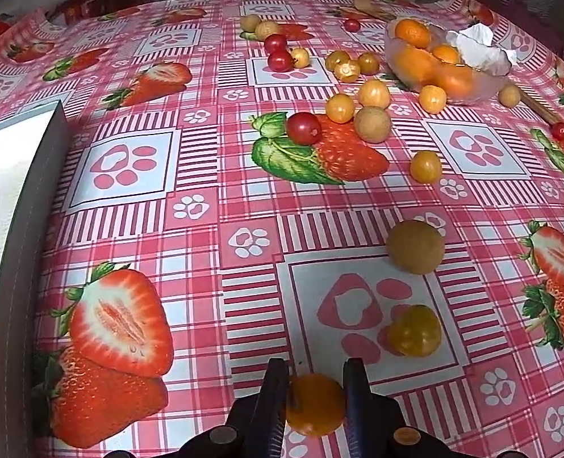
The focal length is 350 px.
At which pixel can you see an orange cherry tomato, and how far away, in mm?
[316, 404], 109 mm

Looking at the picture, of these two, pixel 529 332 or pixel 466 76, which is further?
pixel 466 76

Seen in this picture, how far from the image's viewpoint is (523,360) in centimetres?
12.9

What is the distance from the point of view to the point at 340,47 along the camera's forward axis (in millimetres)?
349

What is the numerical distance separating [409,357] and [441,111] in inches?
8.82

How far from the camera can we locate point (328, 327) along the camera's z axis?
142 millimetres

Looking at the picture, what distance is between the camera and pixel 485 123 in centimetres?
26.5

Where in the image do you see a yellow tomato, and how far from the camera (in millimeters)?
[416, 331], 125 millimeters

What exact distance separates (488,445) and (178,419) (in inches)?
5.01

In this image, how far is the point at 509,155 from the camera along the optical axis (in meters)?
0.235

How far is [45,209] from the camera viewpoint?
17.0cm

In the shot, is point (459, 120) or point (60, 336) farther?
point (459, 120)

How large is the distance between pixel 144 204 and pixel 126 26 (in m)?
0.416

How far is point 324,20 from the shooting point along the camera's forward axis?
0.423 metres

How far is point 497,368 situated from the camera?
0.127 m

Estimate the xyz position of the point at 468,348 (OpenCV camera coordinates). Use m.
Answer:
(0.084, 0.052, 0.135)

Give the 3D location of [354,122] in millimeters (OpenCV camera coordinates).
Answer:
(46, -71, 221)

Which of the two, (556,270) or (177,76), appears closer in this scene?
(556,270)

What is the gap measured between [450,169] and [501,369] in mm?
138

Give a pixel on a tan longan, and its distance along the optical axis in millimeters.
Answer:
(416,246), 148 millimeters
